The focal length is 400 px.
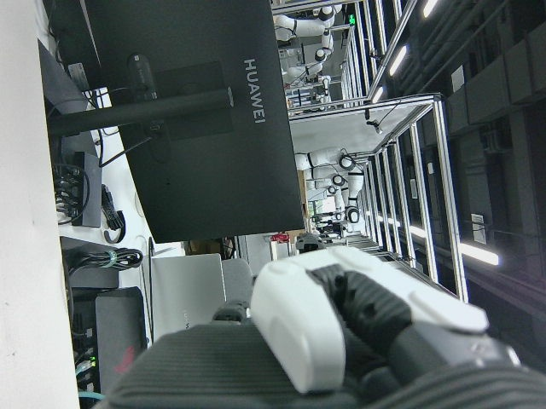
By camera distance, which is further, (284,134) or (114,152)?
(114,152)

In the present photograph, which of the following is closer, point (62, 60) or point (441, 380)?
point (441, 380)

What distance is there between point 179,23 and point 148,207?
13.75 inches

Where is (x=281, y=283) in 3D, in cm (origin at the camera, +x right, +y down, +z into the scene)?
(0.2, 1.9, 10.0)

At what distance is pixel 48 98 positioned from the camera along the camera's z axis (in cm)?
64.3

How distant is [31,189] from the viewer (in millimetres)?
505

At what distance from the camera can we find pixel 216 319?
14.2 cm

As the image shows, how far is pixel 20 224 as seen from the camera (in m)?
0.48

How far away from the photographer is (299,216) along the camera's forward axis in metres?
0.75

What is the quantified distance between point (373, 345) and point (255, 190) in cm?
65.0

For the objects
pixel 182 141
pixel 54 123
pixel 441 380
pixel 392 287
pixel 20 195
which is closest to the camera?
pixel 441 380

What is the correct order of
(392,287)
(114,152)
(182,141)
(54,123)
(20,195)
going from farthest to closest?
1. (114,152)
2. (182,141)
3. (54,123)
4. (20,195)
5. (392,287)

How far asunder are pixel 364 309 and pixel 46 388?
514 millimetres

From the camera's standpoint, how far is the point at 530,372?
7.0 cm

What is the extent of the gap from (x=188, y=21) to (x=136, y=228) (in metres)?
0.48

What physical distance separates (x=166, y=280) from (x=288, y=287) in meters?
0.90

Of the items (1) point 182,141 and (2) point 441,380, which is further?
(1) point 182,141

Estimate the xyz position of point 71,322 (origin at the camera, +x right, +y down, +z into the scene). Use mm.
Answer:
(-295, 168, 574)

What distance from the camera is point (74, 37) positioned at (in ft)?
2.47

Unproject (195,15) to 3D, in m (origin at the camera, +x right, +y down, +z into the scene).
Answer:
(-0.128, -0.313, 0.643)

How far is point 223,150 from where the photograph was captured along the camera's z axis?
0.71 meters

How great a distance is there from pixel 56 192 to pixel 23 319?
0.819ft

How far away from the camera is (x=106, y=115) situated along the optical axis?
0.62 metres
